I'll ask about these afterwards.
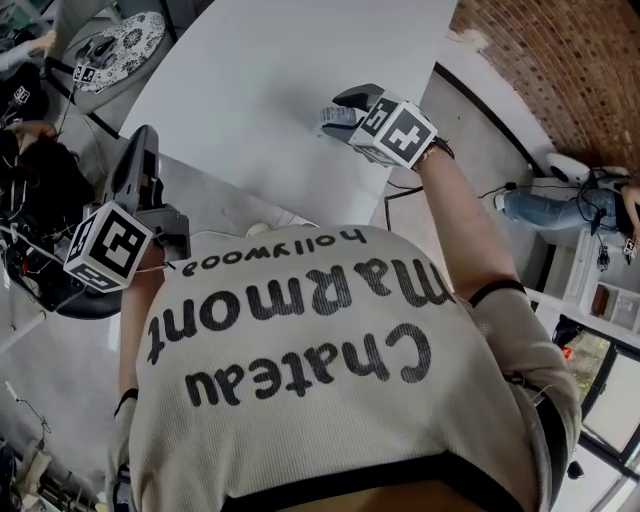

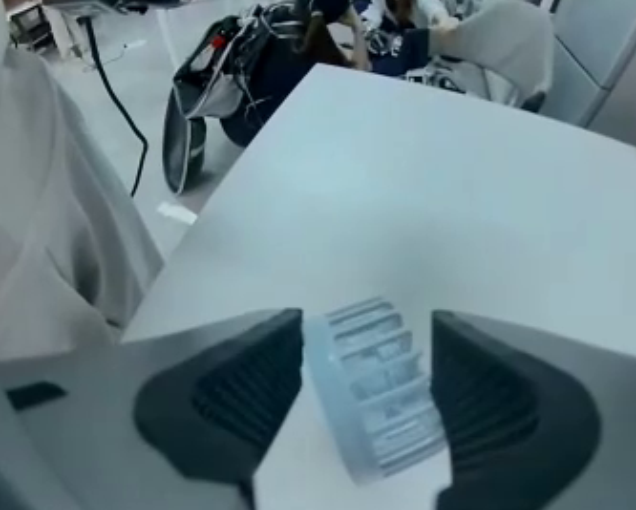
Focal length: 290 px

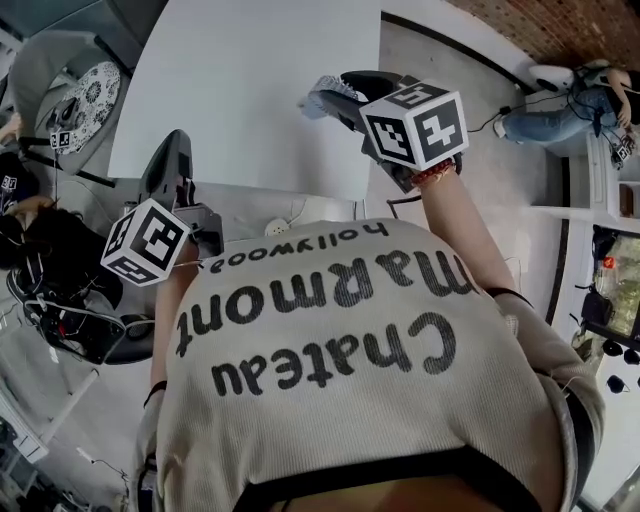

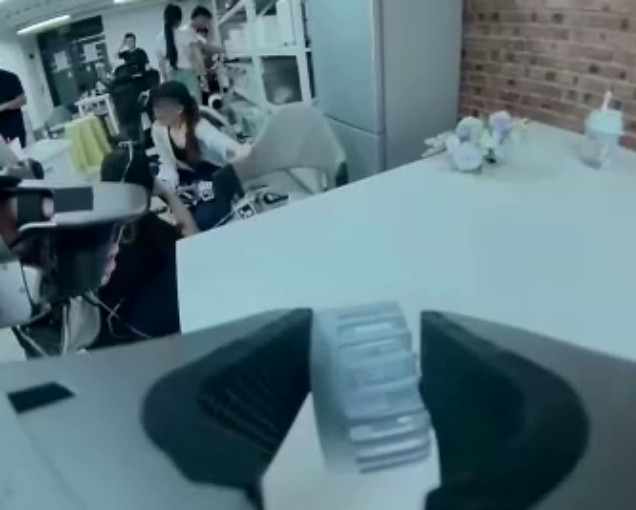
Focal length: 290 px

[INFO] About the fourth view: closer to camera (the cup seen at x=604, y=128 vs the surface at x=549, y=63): The cup seen at x=604, y=128.
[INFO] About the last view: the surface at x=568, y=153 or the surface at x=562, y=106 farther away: The surface at x=562, y=106.
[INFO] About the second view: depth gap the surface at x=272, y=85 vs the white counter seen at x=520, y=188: 0.586 metres.
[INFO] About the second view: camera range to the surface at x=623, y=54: 0.373 metres.
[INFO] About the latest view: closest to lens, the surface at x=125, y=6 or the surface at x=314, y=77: The surface at x=314, y=77.
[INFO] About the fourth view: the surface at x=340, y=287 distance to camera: 0.419 metres.
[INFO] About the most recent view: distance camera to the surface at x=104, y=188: 0.208 metres.
